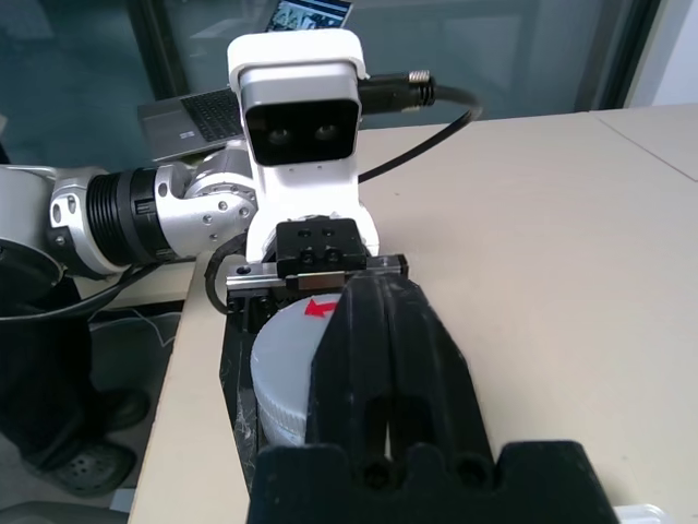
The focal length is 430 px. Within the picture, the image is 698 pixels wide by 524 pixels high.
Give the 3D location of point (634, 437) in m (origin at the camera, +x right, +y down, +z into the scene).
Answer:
(0.191, 0.115, 0.278)

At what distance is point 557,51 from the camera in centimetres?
144.4

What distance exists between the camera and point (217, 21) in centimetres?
127.2

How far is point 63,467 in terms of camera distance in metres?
0.98

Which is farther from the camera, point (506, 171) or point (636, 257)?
point (506, 171)

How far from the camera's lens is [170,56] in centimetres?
131.3

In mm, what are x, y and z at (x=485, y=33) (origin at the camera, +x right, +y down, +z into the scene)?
(466, -742, 1382)

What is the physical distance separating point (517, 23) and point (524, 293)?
1322 mm

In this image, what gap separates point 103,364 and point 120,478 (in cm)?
45.5

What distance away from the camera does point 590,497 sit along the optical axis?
56mm

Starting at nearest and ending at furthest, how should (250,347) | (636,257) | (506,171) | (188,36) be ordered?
(250,347), (636,257), (506,171), (188,36)

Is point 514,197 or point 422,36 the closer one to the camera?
point 514,197

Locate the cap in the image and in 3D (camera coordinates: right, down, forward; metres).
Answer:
(285, 366), at (-0.016, 0.029, 0.119)

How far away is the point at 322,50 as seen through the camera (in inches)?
6.57

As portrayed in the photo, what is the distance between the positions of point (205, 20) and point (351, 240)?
1.36m

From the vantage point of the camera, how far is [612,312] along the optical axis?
37.1 cm

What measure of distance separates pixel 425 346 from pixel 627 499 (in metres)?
0.24

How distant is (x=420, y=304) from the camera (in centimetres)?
10.8
